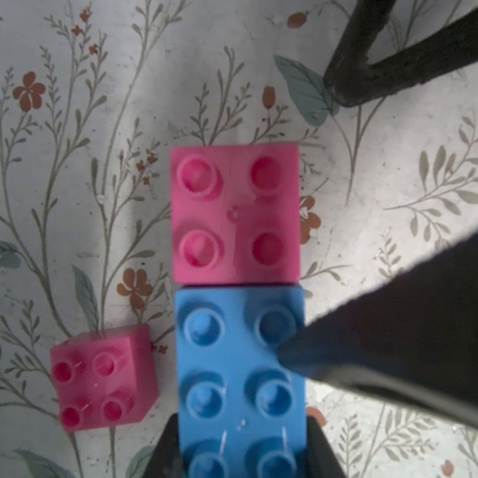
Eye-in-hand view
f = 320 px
measured depth of the pink brick at (x=235, y=185): 8 centimeters
the pink brick at (x=235, y=185) real width: 3 centimeters
